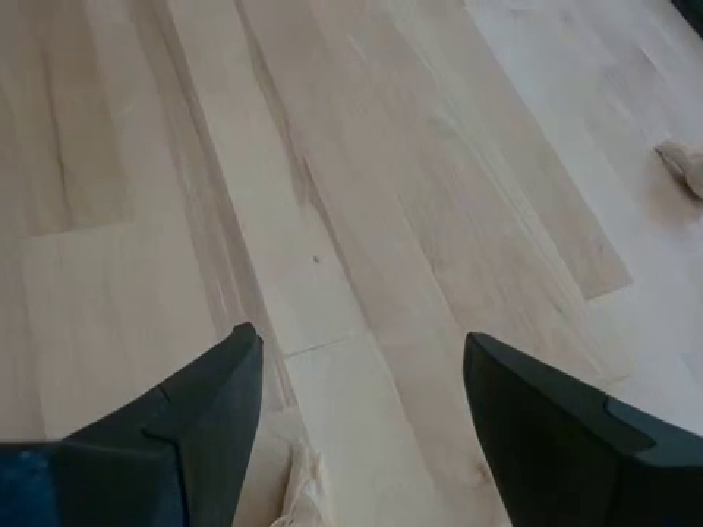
how far is the surface at (37,167) from the pale scrap seen at (295,491) in real life Answer: Straight line: 18.2 cm.
How far back from the lens is the surface at (670,309)? Answer: Roughly 30.8 cm.
Which is at less depth: the pale scrap seen at (295,491) or the surface at (555,341)? Answer: The nearer one is the pale scrap seen at (295,491).
